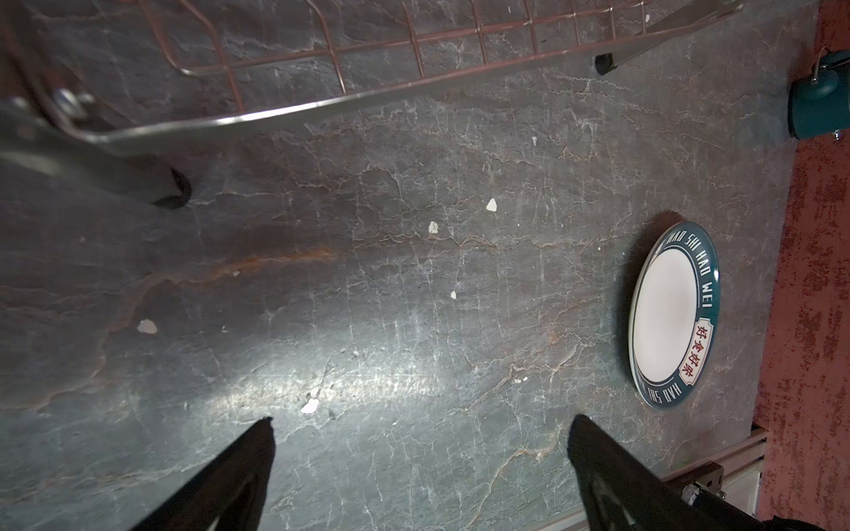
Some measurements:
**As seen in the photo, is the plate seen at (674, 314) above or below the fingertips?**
above

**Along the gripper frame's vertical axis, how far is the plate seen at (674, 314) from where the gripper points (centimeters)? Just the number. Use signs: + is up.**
-10.3

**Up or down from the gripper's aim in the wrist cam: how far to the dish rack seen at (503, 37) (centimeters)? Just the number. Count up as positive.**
12.4

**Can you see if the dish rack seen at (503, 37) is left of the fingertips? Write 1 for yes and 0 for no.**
0

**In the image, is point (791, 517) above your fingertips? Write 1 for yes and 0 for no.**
0

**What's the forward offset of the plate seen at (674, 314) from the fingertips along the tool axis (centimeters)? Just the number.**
20.1

